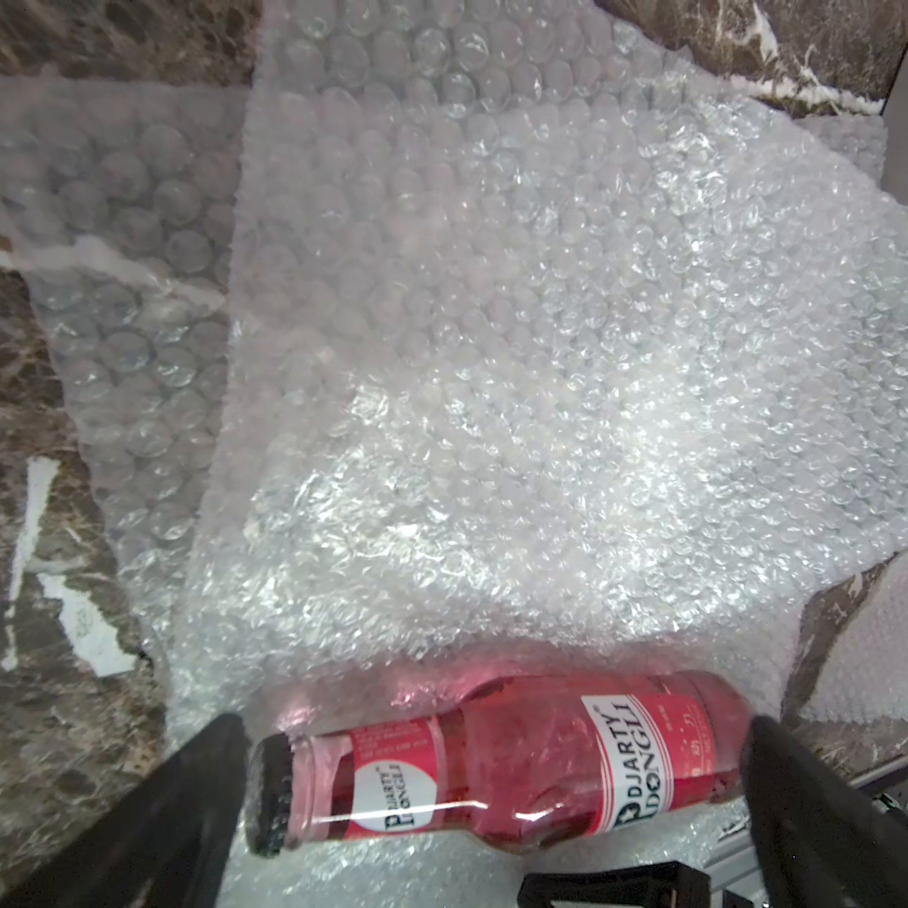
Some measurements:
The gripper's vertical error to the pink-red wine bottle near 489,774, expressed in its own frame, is 3 in down.
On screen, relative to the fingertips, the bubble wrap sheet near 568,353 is higher.
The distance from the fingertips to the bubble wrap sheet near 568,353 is 5 in.
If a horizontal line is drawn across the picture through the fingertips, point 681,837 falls below it.
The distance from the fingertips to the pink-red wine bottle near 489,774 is 3 in.
